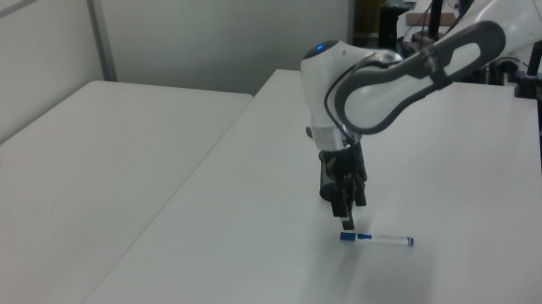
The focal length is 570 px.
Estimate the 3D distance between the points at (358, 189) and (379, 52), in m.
0.296
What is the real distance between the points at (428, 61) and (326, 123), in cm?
22.5
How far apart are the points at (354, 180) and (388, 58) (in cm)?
23.8
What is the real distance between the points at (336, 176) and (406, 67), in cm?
27.4
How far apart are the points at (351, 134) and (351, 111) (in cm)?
13.4
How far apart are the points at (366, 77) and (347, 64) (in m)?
0.103
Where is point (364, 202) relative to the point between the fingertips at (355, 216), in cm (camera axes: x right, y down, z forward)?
2.4, -2.9, 2.3
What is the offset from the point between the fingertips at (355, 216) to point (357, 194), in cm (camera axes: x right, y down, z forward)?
0.8, -4.6, 1.9
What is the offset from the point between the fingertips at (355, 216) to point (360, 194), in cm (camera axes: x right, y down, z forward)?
1.5, -4.6, 1.6
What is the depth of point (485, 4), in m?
0.822
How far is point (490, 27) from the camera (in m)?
0.804
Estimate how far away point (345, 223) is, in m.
1.102
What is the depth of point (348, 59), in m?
0.966
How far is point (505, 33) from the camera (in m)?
0.812
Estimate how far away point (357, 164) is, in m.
1.062
